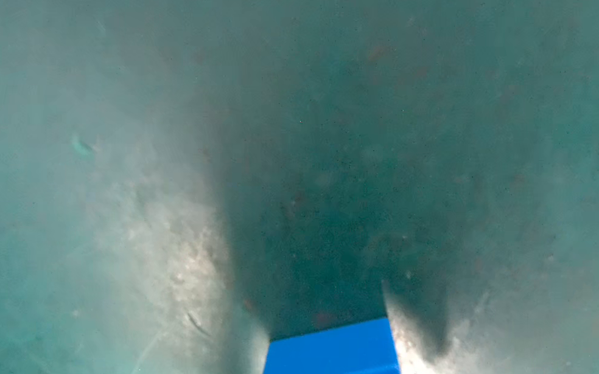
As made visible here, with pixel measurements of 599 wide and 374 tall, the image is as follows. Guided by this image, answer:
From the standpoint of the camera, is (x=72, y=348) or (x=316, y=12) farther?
(x=72, y=348)

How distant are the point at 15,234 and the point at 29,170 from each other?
0.015 metres

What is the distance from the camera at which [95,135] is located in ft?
0.312

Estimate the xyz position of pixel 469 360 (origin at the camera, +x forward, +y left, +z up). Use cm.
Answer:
(9.9, -4.5, -4.3)

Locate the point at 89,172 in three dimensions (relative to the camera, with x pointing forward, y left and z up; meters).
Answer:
(0.097, 0.045, 0.002)

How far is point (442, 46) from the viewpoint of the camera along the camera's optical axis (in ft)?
0.278

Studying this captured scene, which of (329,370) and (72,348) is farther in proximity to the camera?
(72,348)

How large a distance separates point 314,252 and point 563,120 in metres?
0.063

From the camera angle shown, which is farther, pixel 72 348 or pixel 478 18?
pixel 72 348

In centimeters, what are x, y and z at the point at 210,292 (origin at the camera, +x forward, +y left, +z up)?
(10.1, 2.1, -2.4)

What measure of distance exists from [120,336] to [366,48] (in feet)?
0.285

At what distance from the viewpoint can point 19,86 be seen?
94mm

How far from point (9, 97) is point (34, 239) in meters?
0.029

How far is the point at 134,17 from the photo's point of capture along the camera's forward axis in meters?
0.089

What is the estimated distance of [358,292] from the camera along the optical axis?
0.323 feet

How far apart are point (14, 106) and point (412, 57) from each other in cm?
8.3

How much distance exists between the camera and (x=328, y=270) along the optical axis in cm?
9.8

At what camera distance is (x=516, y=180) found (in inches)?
3.50

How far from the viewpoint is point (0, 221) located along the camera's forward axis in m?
0.101

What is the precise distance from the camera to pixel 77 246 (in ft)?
0.332

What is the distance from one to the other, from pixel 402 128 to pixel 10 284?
98 millimetres
